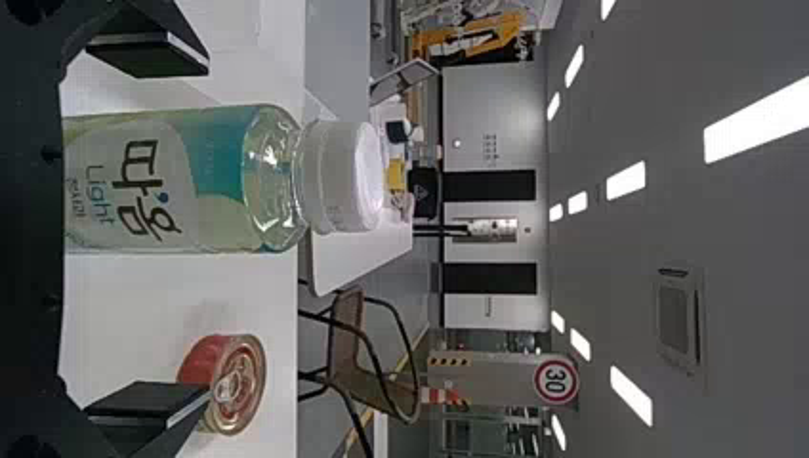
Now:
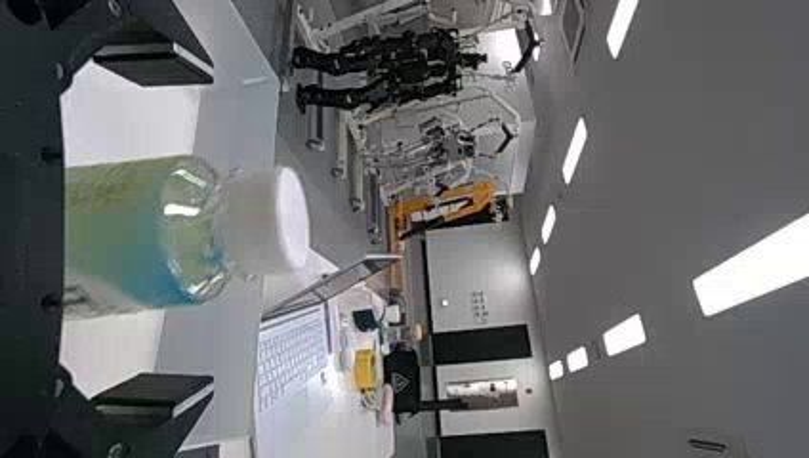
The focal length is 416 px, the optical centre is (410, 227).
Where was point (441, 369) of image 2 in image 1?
[448, 206]
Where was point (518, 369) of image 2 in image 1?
[520, 210]
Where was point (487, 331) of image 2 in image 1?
[495, 173]
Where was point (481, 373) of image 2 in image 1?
[486, 211]
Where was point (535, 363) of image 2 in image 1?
[537, 206]
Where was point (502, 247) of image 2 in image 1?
[521, 89]
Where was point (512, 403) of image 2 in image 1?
[511, 239]
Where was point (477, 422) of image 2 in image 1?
[477, 252]
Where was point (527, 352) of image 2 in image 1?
[531, 195]
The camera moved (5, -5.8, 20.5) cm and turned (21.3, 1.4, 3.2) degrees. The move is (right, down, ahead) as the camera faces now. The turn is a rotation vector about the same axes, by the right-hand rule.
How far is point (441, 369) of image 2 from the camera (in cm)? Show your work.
Match in image 1: (448, 206)
Lens distortion: small
With the camera's turn undone = (448, 206) rotated by (-21.3, -1.4, -3.2) degrees = (443, 363)
Disparity in y = 363 - 369 = -6 px, too small to triangulate
Depth ≈ 665.0 cm
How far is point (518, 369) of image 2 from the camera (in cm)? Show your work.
Match in image 1: (520, 210)
Lens distortion: small
With the camera's turn undone = (520, 210) rotated by (-21.3, -1.4, -3.2) degrees = (518, 363)
Disparity in y = 363 - 369 = -6 px, too small to triangulate
Depth ≈ 663.5 cm
